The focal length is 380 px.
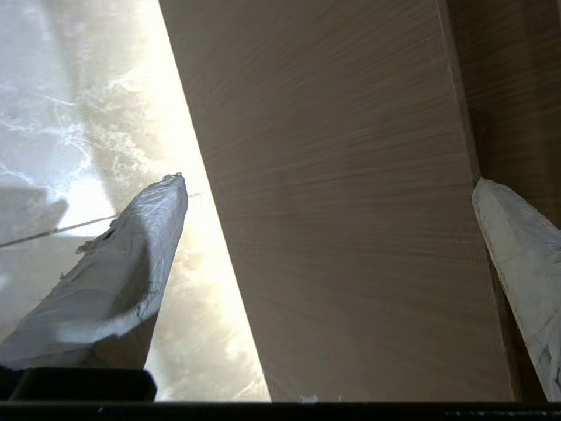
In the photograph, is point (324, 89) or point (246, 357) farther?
point (246, 357)

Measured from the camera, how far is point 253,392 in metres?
0.58

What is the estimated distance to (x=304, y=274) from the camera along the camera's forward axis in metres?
0.23

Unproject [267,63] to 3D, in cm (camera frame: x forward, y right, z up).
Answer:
(21.1, -0.7, 8.1)

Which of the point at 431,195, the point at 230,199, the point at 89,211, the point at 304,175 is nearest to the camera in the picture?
the point at 431,195

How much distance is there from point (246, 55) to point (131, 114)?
33.3cm

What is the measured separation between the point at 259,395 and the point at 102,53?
0.54m

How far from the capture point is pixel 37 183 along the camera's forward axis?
0.46m

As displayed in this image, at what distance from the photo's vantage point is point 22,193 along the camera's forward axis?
1.477 feet

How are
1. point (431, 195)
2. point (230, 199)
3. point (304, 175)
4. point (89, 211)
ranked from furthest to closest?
1. point (89, 211)
2. point (230, 199)
3. point (304, 175)
4. point (431, 195)

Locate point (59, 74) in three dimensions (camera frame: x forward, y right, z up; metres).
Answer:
(0.472, -0.266, 0.164)

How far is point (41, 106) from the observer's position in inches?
18.21

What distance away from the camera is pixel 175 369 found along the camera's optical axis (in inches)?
20.68

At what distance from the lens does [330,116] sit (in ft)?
0.59

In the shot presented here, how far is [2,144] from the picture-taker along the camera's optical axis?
443 mm

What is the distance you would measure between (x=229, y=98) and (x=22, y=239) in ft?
1.12

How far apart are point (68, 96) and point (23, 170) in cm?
10.3

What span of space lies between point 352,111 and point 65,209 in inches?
16.55

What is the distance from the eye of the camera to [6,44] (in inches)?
17.68

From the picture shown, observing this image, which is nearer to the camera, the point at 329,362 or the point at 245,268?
the point at 329,362

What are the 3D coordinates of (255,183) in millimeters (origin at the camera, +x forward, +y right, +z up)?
(259, -17, 18)

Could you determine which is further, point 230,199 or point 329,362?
point 230,199

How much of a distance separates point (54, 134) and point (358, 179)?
43.3cm
